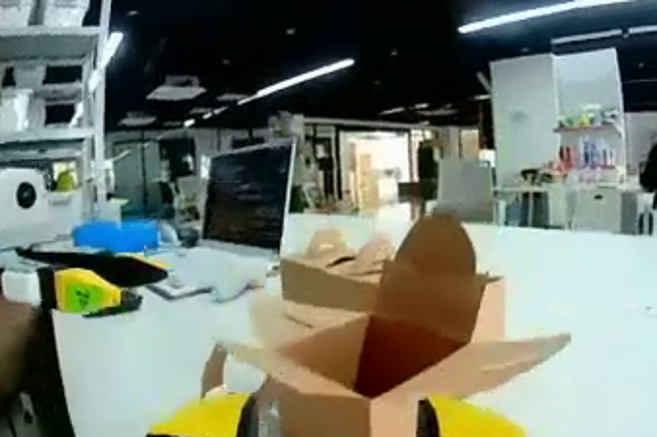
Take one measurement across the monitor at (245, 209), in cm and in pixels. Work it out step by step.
Real span: about 23.3 cm
Opposite edges: (241, 248), (252, 148)
Span in pixels = sqrt((252 - 241)^2 + (248 - 148)^2) = 101 px
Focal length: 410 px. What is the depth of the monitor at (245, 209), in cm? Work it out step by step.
Depth = focal length * real span / span in pixels = 410 * 23.3 / 101 = 94.6 cm
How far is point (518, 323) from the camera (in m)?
0.469
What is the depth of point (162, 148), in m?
5.535
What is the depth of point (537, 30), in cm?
419.9
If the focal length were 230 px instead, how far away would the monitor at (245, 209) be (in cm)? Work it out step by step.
Depth = focal length * real span / span in pixels = 230 * 23.3 / 101 = 53.1 cm
